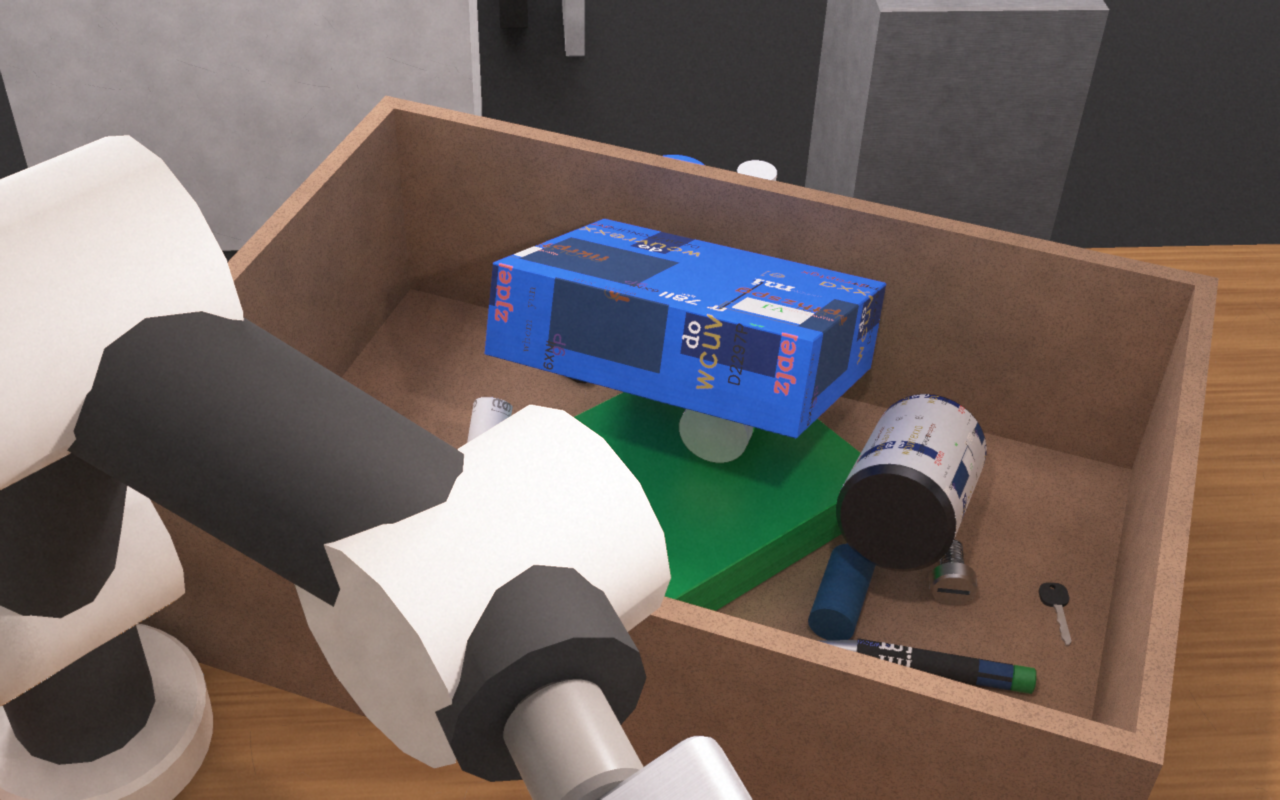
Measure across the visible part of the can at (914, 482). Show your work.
Actual size ≈ 7.0 cm
Edge pixels: (860, 455), (965, 508)
Size in pixels = √((965 - 860)² + (508 - 455)²) = 118 px
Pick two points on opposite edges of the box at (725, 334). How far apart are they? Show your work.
Actual size ≈ 25.7 cm
Edge pixels: (491, 281), (870, 367)
Size in pixels = √((870 - 491)² + (367 - 281)²) = 389 px
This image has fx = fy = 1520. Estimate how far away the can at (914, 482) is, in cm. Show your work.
Distance = focal length · actual size / size in pixels = 1520 · 7.0 / 118 = 90.2 cm
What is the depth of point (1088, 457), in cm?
109.7
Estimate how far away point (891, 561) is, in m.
0.929
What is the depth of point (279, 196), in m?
2.443
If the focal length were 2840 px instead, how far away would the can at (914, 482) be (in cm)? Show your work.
Distance = focal length · actual size / size in pixels = 2840 · 7.0 / 118 = 168.5 cm
